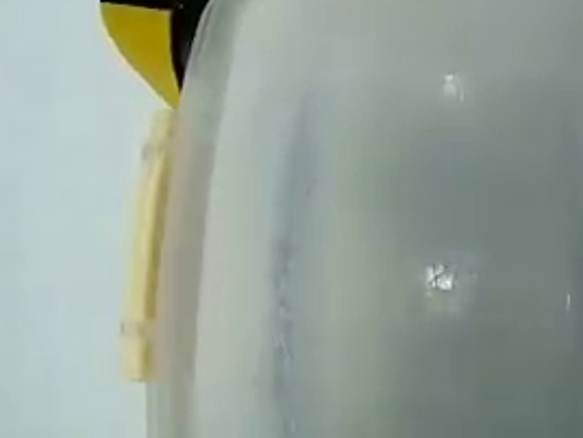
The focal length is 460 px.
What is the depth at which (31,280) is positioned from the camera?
8.64 inches

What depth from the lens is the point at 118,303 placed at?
0.189 metres

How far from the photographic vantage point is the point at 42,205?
229mm

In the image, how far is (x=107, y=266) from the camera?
19.6cm

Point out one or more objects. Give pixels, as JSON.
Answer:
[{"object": "clear plastic food container", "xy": [418, 290]}]

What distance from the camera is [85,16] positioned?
0.267 metres

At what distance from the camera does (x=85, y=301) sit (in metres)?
0.198

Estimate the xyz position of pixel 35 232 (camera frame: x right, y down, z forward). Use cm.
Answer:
(-14.3, 0.4, 22.6)

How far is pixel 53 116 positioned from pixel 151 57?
0.150 meters

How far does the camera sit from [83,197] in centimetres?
21.5

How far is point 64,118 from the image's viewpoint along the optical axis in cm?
24.1

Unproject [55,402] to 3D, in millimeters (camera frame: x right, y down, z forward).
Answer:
(-123, 83, 194)
